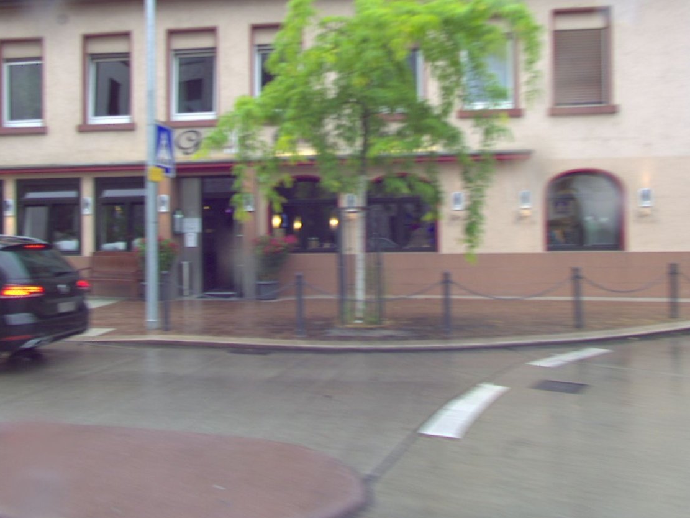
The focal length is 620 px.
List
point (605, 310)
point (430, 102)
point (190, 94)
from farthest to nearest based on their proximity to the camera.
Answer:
point (190, 94) → point (605, 310) → point (430, 102)

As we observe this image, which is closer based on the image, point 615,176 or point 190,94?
point 615,176

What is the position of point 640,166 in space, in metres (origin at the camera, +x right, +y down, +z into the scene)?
(5.77, -1.78, 12.48)

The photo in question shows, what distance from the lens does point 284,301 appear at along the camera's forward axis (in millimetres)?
12768

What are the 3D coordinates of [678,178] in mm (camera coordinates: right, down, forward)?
(6453, -1532, 12436)

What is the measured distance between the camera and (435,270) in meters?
12.7

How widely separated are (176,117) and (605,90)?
8.85 m

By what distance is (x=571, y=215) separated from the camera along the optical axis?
1567cm

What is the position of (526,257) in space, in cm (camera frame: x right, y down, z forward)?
(360, -4, 1266)

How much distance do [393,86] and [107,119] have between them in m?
7.66

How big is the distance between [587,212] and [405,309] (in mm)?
4728

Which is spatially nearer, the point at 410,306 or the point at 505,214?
the point at 410,306

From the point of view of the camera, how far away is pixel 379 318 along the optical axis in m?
9.27

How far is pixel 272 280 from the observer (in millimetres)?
12476

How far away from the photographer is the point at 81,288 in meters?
7.01

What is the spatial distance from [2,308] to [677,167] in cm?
1200

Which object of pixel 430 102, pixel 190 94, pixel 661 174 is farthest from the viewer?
pixel 190 94

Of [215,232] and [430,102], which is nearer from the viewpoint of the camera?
[430,102]

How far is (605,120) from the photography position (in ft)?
40.8

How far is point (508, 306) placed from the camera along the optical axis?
36.4 feet

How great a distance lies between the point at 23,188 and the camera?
1319cm

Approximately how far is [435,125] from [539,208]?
4.89 metres

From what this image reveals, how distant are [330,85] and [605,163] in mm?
6688
